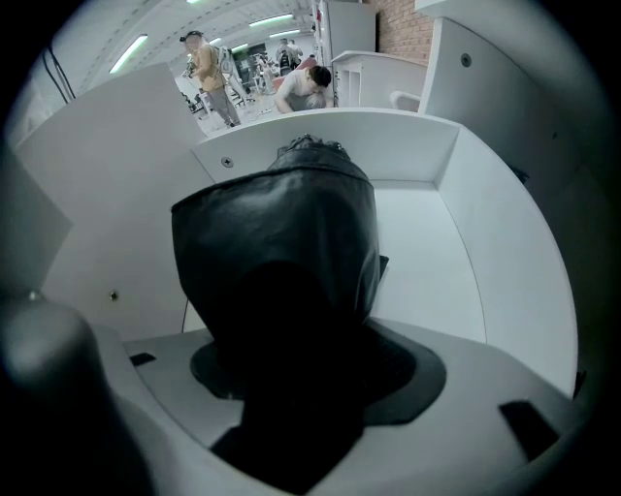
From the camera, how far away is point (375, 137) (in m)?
0.11

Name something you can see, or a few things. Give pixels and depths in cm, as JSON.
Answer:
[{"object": "open white drawer", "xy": [427, 261], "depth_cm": 11.5}, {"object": "black folded umbrella", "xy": [290, 232], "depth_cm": 6.4}]

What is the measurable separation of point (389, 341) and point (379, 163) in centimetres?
16.0

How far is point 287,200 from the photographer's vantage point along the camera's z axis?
0.07 meters

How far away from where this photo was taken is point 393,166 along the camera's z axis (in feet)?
0.45

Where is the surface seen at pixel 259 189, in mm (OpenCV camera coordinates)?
(-25, -27, 64)

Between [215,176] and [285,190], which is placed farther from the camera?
[215,176]

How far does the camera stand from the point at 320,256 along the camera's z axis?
2.69 inches

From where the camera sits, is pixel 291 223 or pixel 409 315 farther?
pixel 409 315

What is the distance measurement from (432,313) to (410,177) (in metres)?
0.15

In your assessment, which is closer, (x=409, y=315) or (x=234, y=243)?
(x=234, y=243)

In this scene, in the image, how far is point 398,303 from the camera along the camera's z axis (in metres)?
0.10

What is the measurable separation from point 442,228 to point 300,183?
0.16m

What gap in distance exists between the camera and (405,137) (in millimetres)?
108

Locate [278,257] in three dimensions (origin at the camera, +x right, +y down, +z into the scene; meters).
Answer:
(-0.014, 0.004, 0.063)

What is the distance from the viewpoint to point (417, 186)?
150 mm

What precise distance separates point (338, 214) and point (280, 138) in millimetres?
107

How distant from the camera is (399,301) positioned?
105 millimetres
